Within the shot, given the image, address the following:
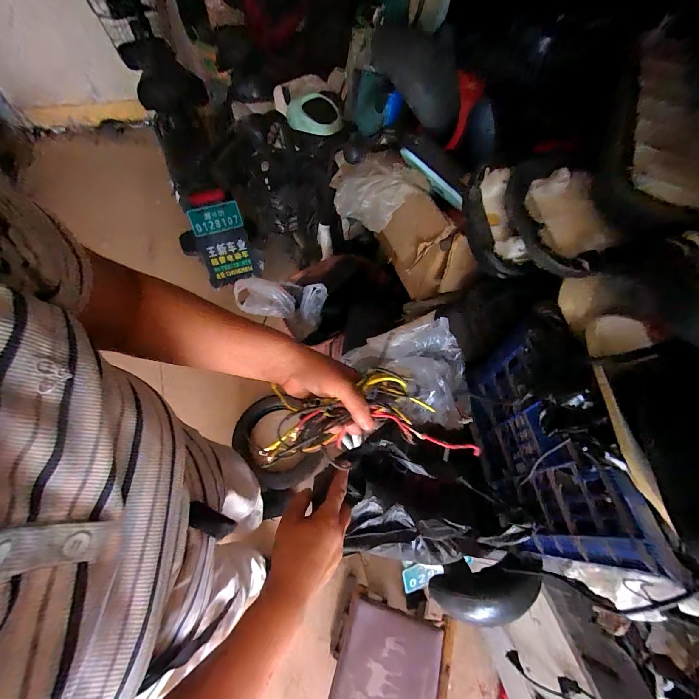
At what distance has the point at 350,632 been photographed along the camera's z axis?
0.801m

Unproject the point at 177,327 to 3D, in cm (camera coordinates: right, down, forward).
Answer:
(-18.5, -2.4, 34.2)

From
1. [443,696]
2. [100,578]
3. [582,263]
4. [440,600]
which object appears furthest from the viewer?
[443,696]

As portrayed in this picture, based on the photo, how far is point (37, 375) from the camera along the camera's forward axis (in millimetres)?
178

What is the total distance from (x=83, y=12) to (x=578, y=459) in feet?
7.783

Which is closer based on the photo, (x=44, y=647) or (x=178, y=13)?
(x=44, y=647)

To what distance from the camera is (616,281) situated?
0.354 meters

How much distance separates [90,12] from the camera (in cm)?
138.1

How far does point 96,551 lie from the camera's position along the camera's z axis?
197mm

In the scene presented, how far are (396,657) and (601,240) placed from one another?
3.221 ft

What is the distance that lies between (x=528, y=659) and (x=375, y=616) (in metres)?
0.375

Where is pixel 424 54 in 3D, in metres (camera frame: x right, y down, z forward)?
(0.130, -0.509, 0.550)

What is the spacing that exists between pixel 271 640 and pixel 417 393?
1.279 feet

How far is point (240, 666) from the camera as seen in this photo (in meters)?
0.268

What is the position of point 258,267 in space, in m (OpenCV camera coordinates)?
(-0.455, -0.411, 1.594)

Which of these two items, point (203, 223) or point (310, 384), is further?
point (203, 223)

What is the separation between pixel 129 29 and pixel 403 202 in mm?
1673

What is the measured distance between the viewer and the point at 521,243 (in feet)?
1.273

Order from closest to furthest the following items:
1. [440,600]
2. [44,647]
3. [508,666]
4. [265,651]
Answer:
[44,647], [265,651], [440,600], [508,666]

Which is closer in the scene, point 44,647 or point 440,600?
point 44,647

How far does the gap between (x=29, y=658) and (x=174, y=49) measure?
208.5 cm

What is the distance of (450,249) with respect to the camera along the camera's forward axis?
57.4 cm

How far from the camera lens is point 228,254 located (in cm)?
125.7
